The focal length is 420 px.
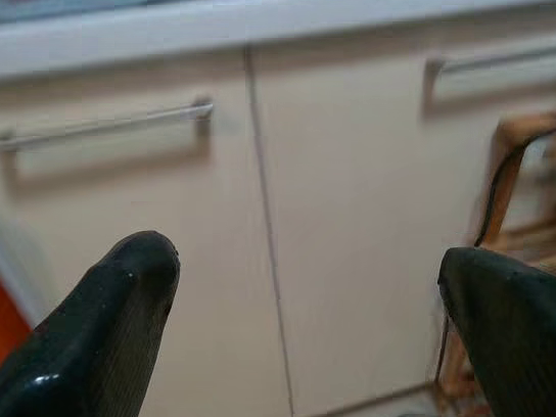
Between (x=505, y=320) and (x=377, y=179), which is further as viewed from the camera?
(x=377, y=179)

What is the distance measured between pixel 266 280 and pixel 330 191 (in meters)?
0.139

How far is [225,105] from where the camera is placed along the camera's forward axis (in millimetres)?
384

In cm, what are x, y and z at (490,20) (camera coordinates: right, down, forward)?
(20.2, -17.9, 39.7)

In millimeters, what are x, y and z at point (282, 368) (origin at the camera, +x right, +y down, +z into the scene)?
(7, 244, 631)

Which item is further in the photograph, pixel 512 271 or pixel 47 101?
pixel 47 101

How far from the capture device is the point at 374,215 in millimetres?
497

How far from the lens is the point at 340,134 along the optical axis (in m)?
0.430

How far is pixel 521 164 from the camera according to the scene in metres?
0.497

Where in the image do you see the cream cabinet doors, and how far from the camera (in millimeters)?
(359, 228), 504 millimeters

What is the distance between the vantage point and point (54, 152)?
0.366 m

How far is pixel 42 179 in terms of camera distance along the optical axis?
37.6cm

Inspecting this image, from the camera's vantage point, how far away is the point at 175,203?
1.392 ft

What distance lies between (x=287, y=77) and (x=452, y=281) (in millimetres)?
319

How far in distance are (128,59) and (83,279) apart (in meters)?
0.305

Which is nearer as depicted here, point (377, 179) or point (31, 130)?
point (31, 130)

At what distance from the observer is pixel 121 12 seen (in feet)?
1.117

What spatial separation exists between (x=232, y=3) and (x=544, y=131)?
37.0 centimetres
